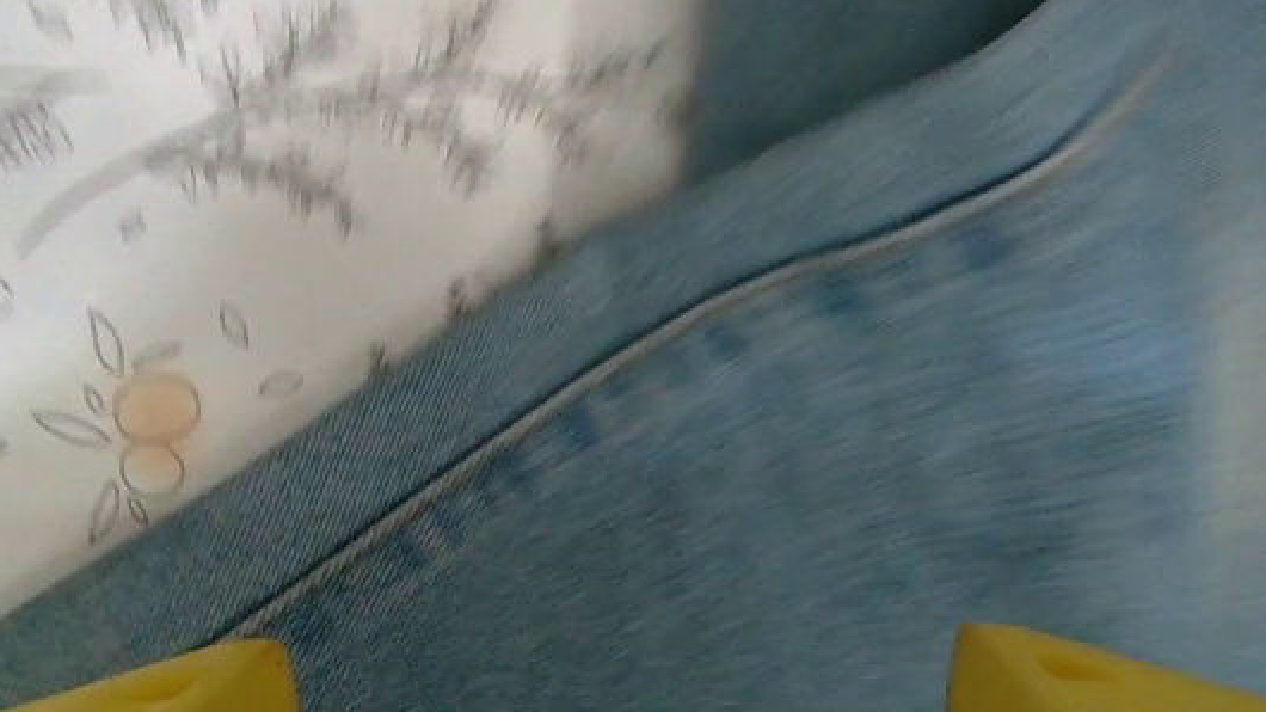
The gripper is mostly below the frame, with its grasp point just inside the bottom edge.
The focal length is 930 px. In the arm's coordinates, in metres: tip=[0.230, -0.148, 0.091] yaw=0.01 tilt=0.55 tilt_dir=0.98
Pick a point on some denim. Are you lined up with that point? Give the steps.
Denim: at (975, 338)
Going straight down, the gripper lands at: (484, 542)
Gap right in the picture: about 0.088 m
Gap up in the picture: about 0.032 m
Picture right, in the arm's axes = (cos(yaw), sin(yaw)) = (cos(0.01), sin(0.01)) = (1.000, 0.010)
Picture up, in the arm's axes = (-sin(yaw), cos(yaw)) = (-0.010, 1.000)
Move = gap right * picture right + gap up * picture up = 0.088 * (1.000, 0.010) + 0.032 * (-0.010, 1.000) = (0.088, 0.033) m
Goal = tip + move = (0.230, -0.148) + (0.088, 0.033) = (0.318, -0.115) m
Length of the move = sqrt(0.088^2 + 0.033^2) = 0.094 m
Lined up (within 0.02 m)? 0.094 >= 0.02, so no
